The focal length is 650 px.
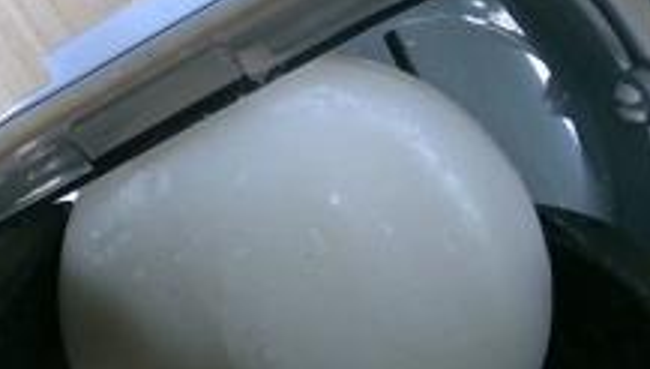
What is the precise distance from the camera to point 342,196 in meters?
0.074

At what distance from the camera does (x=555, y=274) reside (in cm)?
9.2

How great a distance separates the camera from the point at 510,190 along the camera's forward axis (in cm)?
8.2

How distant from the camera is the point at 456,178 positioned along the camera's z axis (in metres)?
0.078

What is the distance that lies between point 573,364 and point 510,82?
2.24 inches

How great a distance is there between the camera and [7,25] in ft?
0.438

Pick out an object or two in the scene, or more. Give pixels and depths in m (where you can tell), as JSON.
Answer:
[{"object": "bowl", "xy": [639, 166]}, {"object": "egg", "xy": [301, 295], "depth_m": 0.075}]

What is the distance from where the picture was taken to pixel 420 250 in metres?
0.076

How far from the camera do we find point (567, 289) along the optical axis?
9.0cm

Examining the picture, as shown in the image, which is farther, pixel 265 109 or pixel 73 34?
pixel 73 34

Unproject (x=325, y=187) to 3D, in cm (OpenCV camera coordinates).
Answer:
(0.0, 0.0, 7.4)

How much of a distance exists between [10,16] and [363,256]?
102mm

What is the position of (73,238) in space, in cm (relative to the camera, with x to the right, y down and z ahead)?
(-3.1, 0.7, 7.7)

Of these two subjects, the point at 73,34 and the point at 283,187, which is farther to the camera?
the point at 73,34

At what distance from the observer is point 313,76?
78mm
